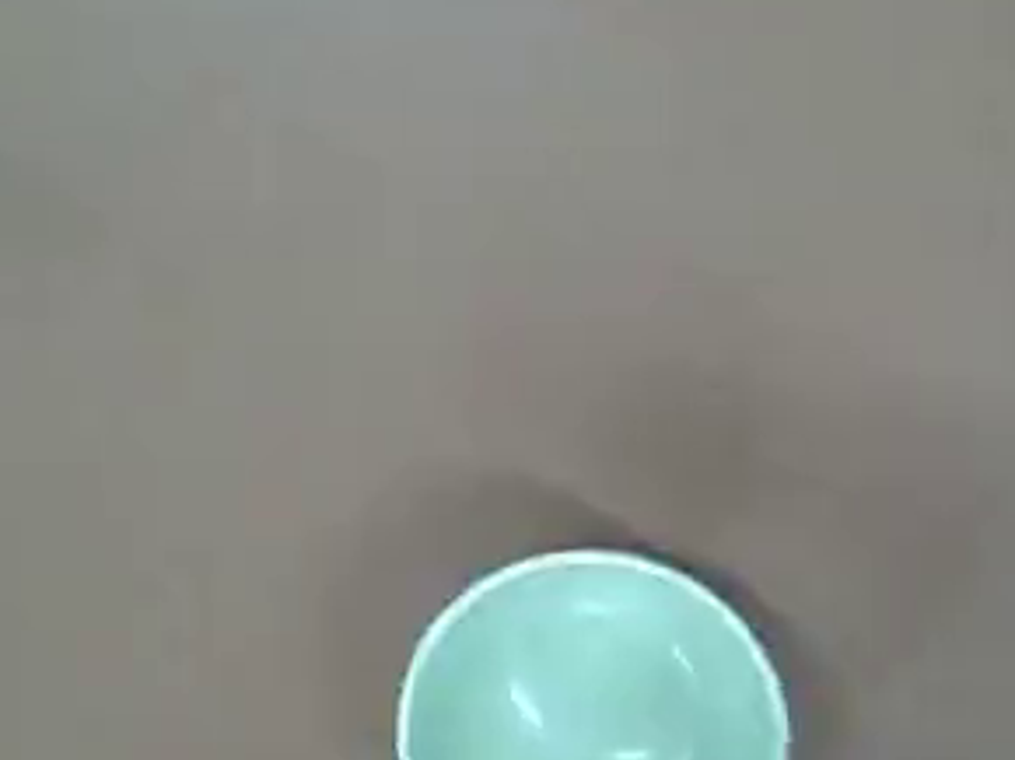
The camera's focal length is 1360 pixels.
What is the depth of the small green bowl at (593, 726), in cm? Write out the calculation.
Real size ≈ 12.8 cm
Edges: (397, 735), (789, 735)
Size in pixels = 789 - 397 = 392 px
Depth = focal length × real size / size in pixels = 1360 × 12.8 / 392 = 44.4 cm
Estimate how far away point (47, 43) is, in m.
0.436
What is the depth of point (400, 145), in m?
0.438
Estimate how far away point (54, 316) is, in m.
0.454
